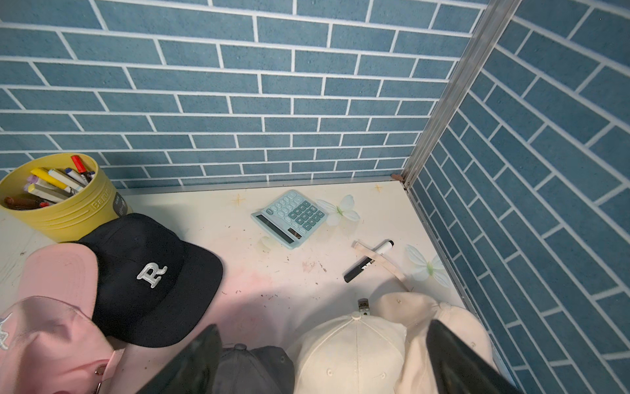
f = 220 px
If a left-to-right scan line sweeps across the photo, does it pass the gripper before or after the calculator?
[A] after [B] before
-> [A] after
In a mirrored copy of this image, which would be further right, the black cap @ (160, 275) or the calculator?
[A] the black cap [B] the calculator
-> [A] the black cap
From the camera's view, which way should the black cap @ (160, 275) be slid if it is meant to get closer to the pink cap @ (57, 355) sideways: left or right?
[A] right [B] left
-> [B] left
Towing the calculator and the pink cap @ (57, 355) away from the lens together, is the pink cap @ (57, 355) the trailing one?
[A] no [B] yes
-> [B] yes
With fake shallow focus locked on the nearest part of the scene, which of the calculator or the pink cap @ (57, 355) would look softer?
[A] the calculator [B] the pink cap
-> [A] the calculator
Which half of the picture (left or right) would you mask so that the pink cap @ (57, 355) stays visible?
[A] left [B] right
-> [B] right
